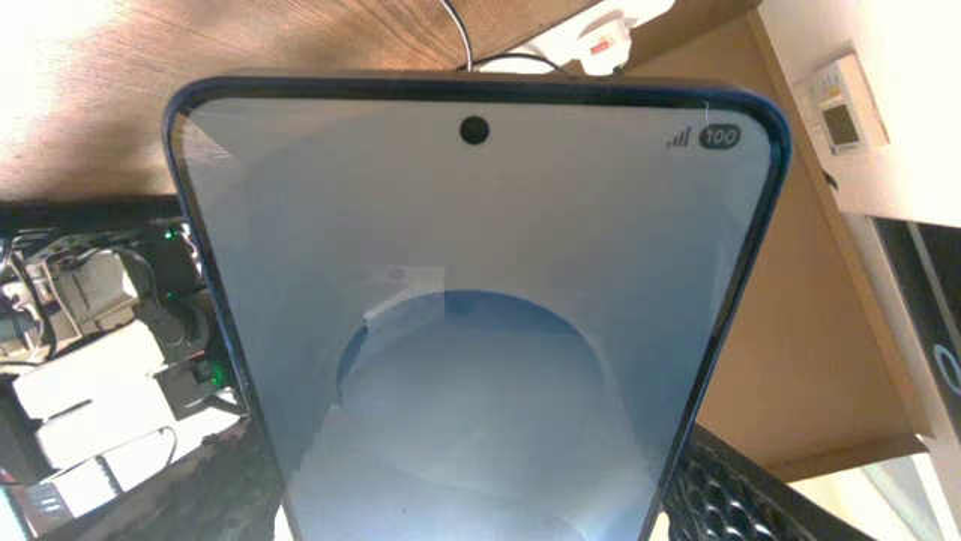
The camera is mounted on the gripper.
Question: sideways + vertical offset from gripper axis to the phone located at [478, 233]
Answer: Right by 0 millimetres, up by 46 millimetres.

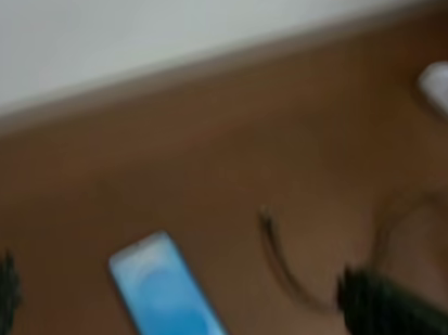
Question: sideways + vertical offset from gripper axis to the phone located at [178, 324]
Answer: Left by 7 millimetres, down by 245 millimetres.

